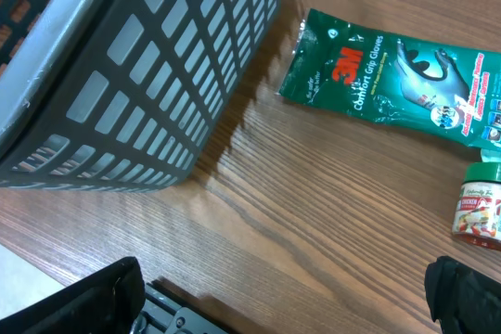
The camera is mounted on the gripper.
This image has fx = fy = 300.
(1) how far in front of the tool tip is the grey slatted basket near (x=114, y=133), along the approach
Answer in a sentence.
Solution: Along where the gripper points, the separation between its tips and the grey slatted basket near (x=114, y=133) is 10.7 cm.
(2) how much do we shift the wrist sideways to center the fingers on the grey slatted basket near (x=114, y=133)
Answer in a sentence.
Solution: For the fingers to line up with the grey slatted basket near (x=114, y=133), the hand should shift 10.9 cm left.
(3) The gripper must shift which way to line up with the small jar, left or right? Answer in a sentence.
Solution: To line up with the small jar, the gripper must shift right.
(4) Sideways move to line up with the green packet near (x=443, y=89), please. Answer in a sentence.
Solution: In the left-right direction, the green packet is displaced from the claw by 19.1 cm right.
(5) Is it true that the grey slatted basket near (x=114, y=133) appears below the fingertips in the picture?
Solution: No.
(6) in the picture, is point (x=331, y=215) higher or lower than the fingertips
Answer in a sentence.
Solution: Point (x=331, y=215) is higher in the picture.
